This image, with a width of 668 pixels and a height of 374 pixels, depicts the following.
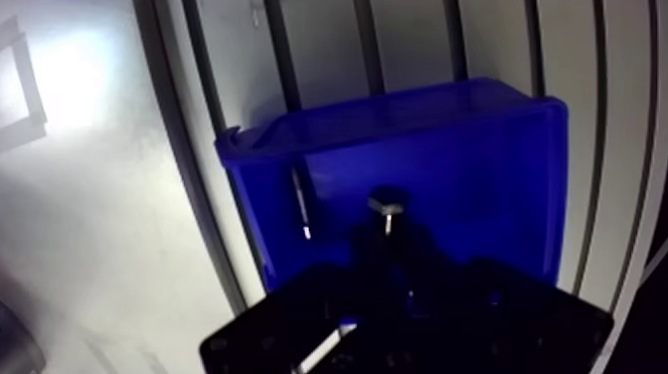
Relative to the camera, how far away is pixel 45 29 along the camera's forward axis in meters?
0.20

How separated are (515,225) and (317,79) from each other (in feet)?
0.49

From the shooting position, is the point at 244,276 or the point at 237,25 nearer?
the point at 237,25

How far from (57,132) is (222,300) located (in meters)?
0.18

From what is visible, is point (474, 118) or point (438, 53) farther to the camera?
point (438, 53)

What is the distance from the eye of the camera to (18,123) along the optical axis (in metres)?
0.23

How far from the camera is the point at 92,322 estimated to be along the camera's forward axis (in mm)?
314

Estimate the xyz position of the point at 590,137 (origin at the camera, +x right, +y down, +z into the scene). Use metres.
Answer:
(0.171, -0.033, 0.214)

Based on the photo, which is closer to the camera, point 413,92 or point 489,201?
point 413,92

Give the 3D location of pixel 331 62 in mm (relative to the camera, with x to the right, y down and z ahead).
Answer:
(-1, -71, 212)

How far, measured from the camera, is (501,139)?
8.67 inches

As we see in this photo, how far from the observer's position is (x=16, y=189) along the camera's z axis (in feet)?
0.83

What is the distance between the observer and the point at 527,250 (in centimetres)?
20.0

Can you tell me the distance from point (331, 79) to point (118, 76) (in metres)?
0.14

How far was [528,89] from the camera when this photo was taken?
0.679 ft

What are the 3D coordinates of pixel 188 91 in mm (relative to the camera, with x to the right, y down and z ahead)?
(-91, -60, 225)

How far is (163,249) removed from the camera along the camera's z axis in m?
0.26

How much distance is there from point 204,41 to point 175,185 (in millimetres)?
95

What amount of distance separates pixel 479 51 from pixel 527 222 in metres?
0.10

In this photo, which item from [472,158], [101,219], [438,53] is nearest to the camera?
[438,53]

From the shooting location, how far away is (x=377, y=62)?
0.21 metres

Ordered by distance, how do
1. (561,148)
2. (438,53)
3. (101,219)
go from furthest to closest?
(101,219), (438,53), (561,148)

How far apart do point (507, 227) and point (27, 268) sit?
1.416ft
